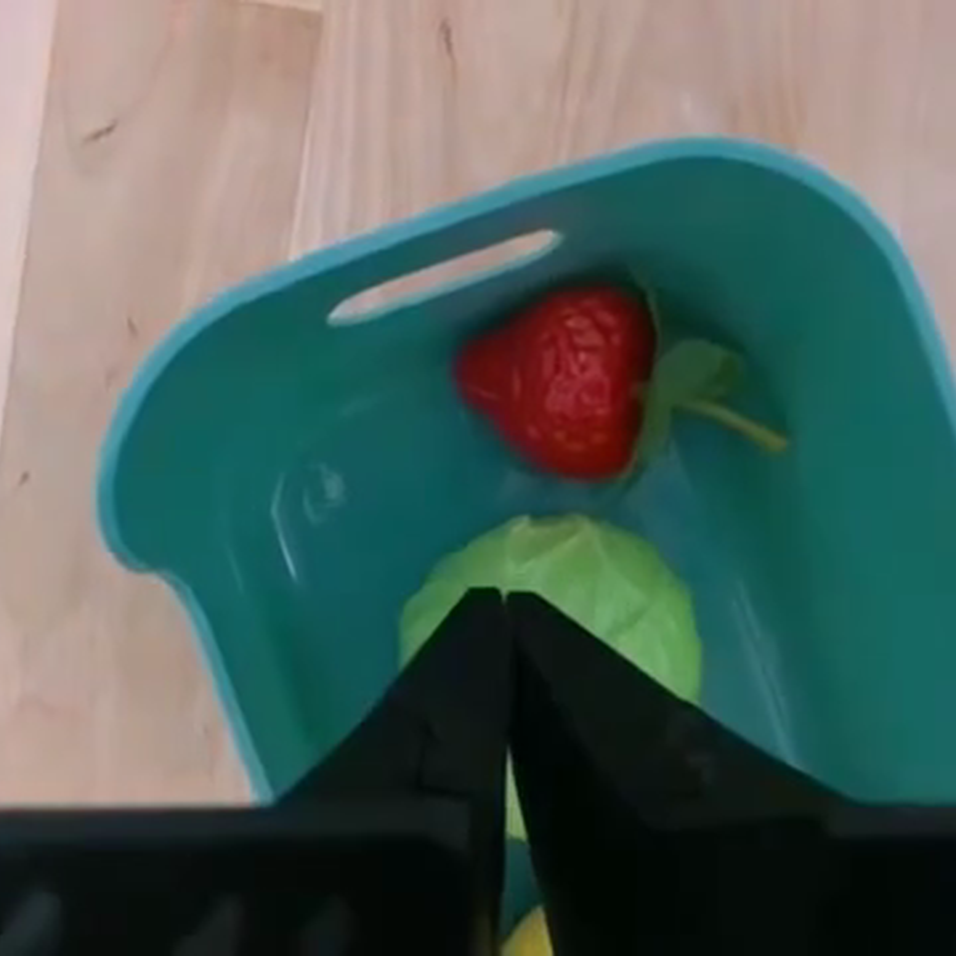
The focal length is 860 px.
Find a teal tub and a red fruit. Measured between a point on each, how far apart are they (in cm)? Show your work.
Teal tub: at (304, 468), depth ≈ 15.3 cm
Red fruit: at (551, 373), depth ≈ 13.6 cm
Difference in the image plane ≈ 4.4 cm
Depth difference = 15.3 − 13.6 = 1.7 cm
Straight-line distance = √(difference in the image plane² + depth difference²) = √(4.4² + 1.7²) = 4.7 cm
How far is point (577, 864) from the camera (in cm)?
7.4
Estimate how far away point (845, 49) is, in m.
0.162
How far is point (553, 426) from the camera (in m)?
0.139
